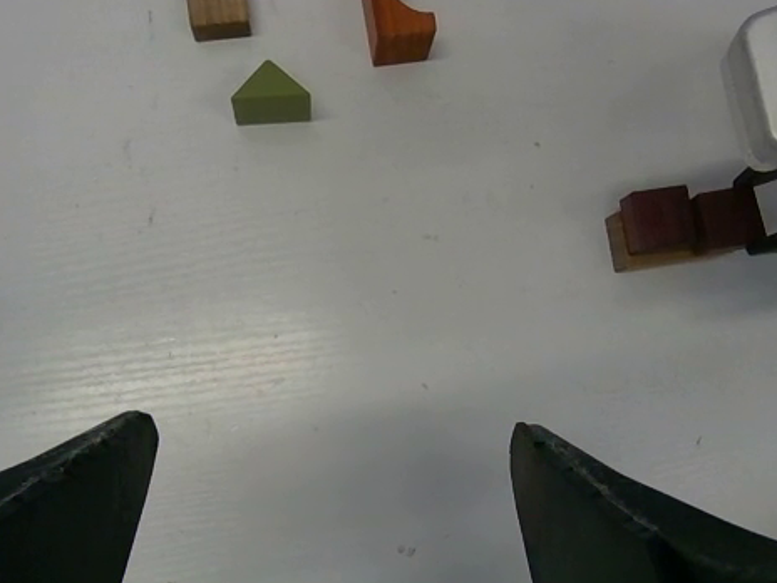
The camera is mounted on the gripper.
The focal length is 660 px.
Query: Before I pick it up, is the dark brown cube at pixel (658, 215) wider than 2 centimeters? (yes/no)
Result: Yes
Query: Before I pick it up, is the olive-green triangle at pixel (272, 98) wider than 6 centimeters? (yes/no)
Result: No
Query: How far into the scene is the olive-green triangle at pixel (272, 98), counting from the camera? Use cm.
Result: 31.5 centimeters
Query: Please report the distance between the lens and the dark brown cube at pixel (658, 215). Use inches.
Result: 12.6 inches
